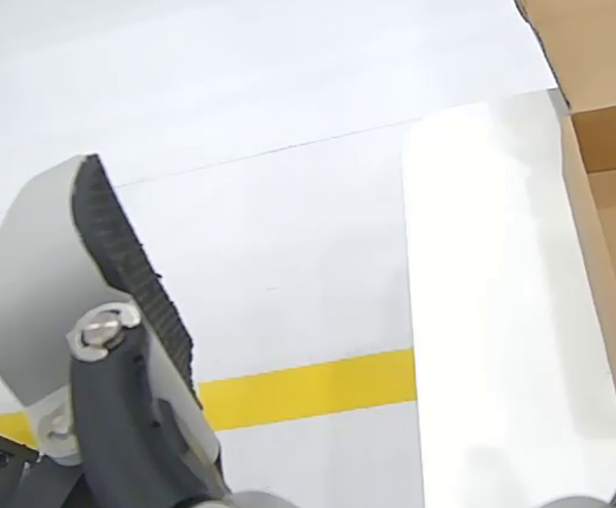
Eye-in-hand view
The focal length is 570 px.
In this image, the depth of pixel (232, 266) is roughly 134.5 centimeters.
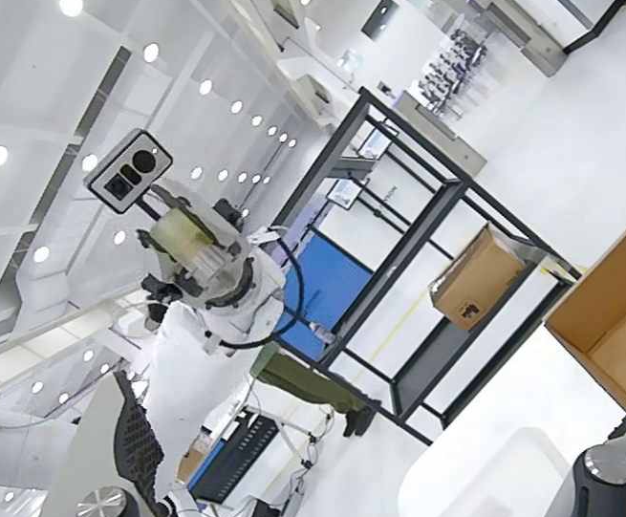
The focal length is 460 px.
In this image, the depth of pixel (596, 1) is roughly 391.2 centimeters.
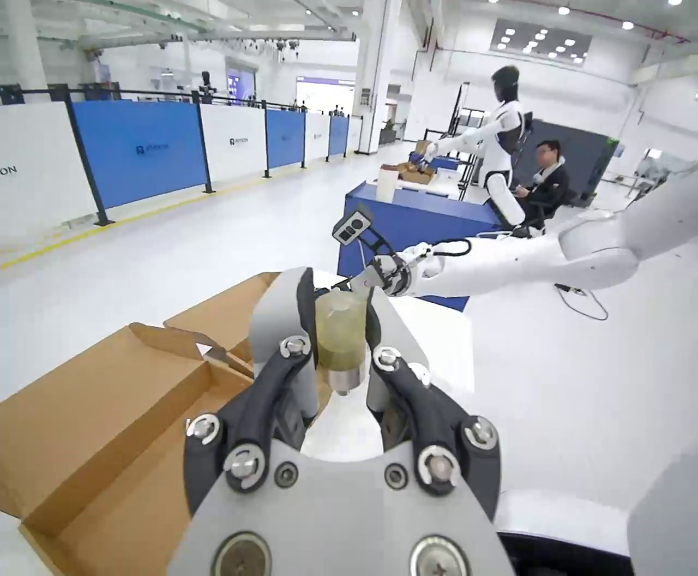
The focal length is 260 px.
In this image, the depth of pixel (90, 318) is roughly 138.2 centimeters.
